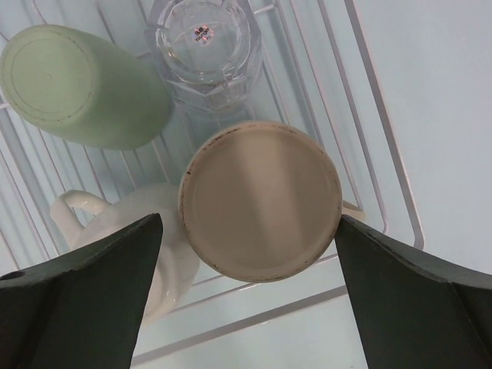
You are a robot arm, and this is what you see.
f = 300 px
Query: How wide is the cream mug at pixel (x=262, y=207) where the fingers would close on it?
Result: That'd be about 7.6 centimetres.
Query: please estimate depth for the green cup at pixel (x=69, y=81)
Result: Depth: 15.1 centimetres.
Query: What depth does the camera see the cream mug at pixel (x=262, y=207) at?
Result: It's roughly 14.2 centimetres from the lens.
